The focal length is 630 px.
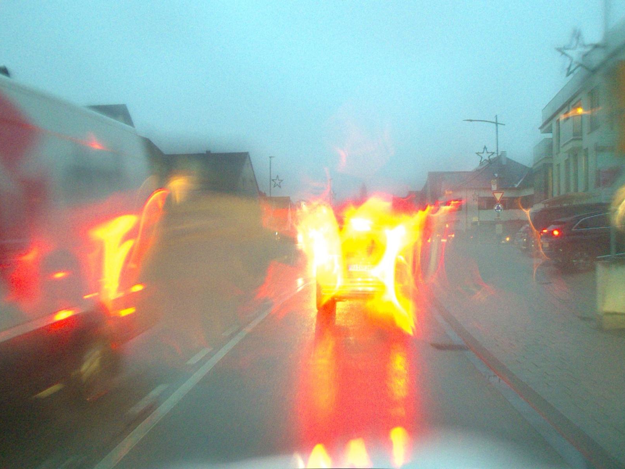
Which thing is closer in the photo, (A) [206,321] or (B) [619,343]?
(B) [619,343]

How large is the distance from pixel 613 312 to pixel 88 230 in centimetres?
748

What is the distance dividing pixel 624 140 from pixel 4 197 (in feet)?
29.6

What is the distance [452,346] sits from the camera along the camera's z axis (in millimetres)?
8835

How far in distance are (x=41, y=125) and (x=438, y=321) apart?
7.80m

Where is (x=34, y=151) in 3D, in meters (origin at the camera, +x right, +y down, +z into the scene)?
(-2.03, -0.58, 4.71)

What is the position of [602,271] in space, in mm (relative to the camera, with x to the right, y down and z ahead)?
(4419, 540, 9429)

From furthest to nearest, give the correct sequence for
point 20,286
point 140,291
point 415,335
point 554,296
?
point 554,296 → point 415,335 → point 140,291 → point 20,286

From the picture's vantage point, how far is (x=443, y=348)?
27.8 feet

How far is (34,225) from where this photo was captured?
4.51 metres

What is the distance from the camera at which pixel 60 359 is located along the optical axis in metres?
4.79

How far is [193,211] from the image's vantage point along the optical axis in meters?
49.8

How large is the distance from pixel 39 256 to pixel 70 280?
530mm

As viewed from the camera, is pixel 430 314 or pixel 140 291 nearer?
pixel 140 291

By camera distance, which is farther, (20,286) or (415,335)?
(415,335)

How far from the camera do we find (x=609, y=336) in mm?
8560

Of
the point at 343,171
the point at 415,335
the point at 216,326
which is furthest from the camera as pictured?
the point at 343,171

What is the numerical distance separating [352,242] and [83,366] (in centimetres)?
665

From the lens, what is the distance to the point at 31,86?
15.8ft

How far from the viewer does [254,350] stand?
320 inches

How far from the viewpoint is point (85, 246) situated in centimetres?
533

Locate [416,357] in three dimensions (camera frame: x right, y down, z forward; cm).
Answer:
(128, 144, 776)

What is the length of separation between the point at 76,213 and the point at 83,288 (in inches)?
23.2
